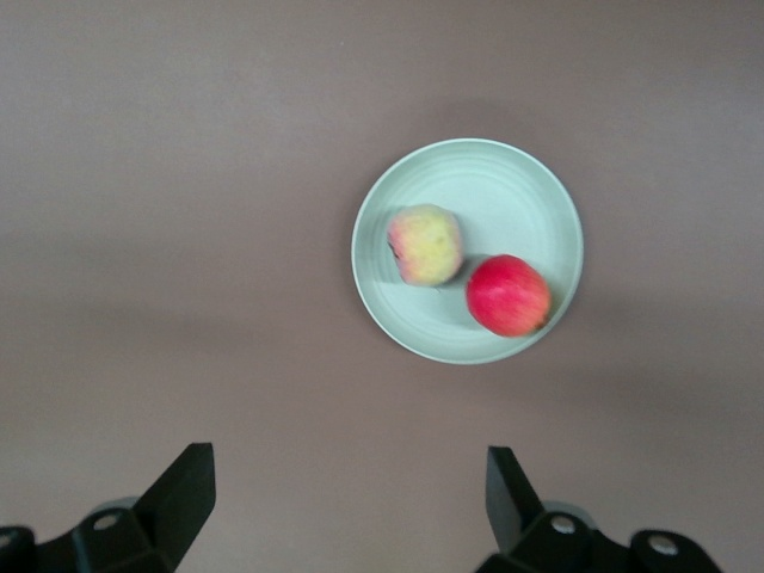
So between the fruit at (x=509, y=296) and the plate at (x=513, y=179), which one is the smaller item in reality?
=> The fruit
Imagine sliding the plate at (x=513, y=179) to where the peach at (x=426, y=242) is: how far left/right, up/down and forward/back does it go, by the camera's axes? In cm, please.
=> 9.1 cm left, 6.8 cm down, 5.4 cm back
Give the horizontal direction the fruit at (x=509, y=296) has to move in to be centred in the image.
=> Left
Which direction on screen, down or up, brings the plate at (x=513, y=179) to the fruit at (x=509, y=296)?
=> Down
